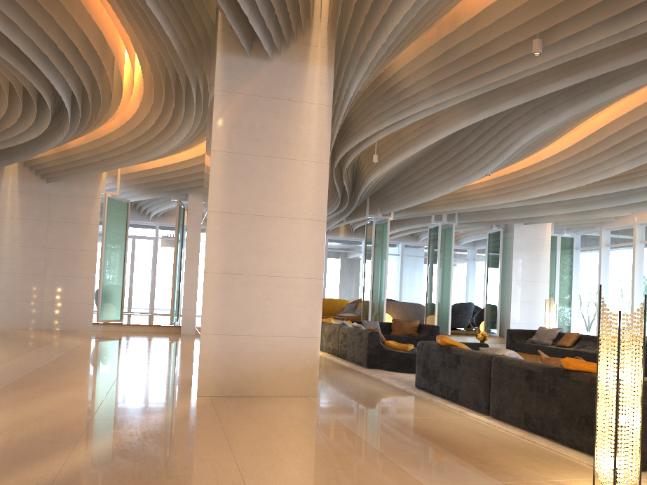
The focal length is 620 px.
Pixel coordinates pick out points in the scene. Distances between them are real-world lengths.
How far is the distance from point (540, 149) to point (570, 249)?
8803 mm

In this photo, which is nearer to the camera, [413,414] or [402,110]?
[413,414]

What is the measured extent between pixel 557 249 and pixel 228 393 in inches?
589

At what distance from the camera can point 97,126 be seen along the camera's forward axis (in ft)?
37.8

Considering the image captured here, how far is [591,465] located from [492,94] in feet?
16.8

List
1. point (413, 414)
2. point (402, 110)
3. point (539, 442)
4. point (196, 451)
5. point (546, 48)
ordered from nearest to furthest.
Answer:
point (196, 451), point (539, 442), point (413, 414), point (546, 48), point (402, 110)

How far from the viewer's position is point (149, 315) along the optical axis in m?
22.2

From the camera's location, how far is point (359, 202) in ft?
52.9

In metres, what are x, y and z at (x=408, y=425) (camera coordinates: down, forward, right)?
(1.55, 5.19, 0.72)

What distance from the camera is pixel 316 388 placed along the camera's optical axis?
6533 mm

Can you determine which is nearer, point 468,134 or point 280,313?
point 280,313

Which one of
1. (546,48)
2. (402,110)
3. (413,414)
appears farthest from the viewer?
(402,110)

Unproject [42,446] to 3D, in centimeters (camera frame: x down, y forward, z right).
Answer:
(132, 403, -181)

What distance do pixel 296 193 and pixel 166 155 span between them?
6753mm

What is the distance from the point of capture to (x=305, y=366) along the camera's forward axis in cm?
652

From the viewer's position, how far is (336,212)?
59.1ft

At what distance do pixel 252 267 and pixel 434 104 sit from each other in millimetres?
3148

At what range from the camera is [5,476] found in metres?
3.34

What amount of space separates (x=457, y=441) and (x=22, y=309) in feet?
43.3

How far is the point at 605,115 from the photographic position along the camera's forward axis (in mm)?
9472

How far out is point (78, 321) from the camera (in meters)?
15.3

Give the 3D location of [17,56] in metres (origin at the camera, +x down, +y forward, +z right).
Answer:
(-2.10, 7.35, -3.47)

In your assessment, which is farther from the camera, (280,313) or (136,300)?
(136,300)
